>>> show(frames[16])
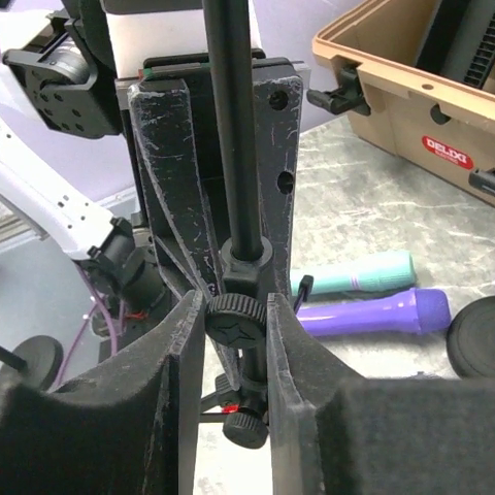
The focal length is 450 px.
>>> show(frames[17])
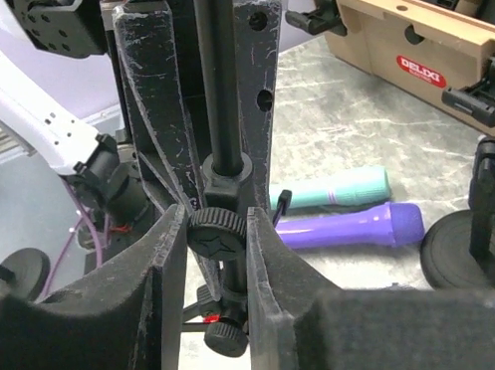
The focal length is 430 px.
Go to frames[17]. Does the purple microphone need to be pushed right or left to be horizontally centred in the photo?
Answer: Left.
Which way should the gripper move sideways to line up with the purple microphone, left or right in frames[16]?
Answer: Right.
